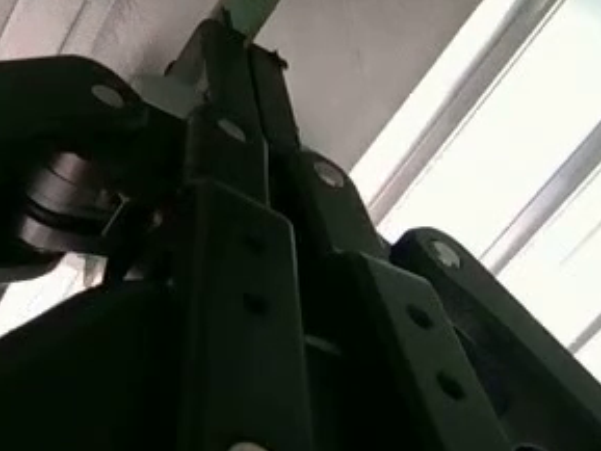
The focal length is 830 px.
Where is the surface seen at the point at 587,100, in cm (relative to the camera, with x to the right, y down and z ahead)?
(7.0, -3.1, 21.2)

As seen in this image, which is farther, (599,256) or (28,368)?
(599,256)

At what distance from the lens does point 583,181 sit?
8.98 inches

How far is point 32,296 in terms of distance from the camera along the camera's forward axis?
23.0 cm

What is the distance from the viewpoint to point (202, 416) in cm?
6.9

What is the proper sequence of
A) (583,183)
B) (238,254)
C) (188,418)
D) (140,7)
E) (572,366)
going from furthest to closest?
(583,183), (140,7), (572,366), (238,254), (188,418)

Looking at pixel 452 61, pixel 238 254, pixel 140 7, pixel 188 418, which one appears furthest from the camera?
pixel 452 61

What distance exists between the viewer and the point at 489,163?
0.220 meters

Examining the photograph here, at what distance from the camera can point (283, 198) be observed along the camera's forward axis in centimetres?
12.6

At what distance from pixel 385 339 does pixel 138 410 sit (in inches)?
1.16

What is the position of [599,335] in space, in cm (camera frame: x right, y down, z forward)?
(8.6, 3.1, 26.2)

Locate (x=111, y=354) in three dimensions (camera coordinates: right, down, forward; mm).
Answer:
(-18, 12, 80)

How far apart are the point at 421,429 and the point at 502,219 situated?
0.517 feet

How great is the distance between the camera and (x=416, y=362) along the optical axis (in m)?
0.091

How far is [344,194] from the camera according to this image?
12.9cm

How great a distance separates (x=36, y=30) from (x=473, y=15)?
3.91 inches

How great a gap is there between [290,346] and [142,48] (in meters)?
0.113

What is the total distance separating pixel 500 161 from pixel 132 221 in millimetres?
130

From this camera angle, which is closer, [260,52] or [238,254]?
[238,254]

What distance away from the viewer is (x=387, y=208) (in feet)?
0.739

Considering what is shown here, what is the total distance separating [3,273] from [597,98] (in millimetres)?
159

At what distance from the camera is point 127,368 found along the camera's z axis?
7.9 centimetres
